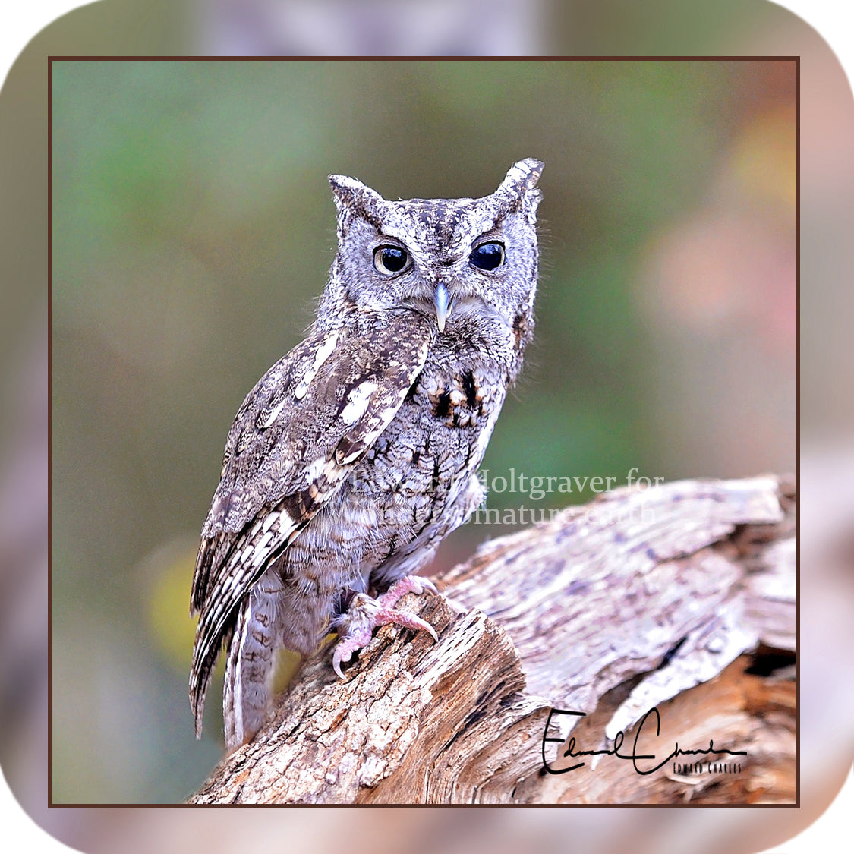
[request] Looking at the eastern screech owl, how wide is it (cm)?
[reply] ~7.6 cm
[request] What's the overall length of the eastern screech owl (cm)?
[reply] ~20.6 cm
[request] The weathered log at pixel 566,668 is how far from the eastern screech owl at pixel 364,432 (cm)?
[reply] ~11.0 cm
